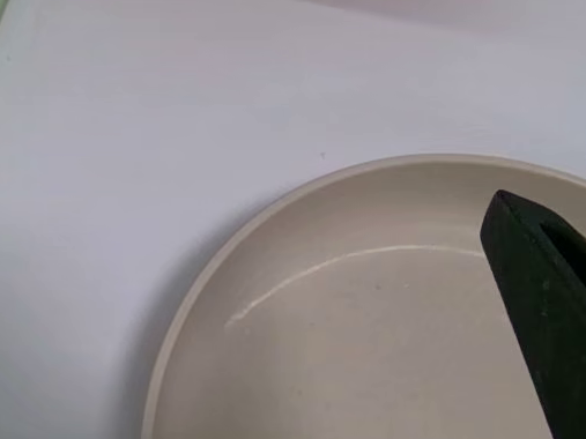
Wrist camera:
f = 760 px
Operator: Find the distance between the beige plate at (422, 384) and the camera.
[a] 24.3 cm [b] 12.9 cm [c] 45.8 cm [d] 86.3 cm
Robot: a
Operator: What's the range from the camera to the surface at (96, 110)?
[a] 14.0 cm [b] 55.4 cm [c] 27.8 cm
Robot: c
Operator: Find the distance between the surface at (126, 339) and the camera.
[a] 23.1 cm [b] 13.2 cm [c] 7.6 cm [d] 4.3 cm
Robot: a
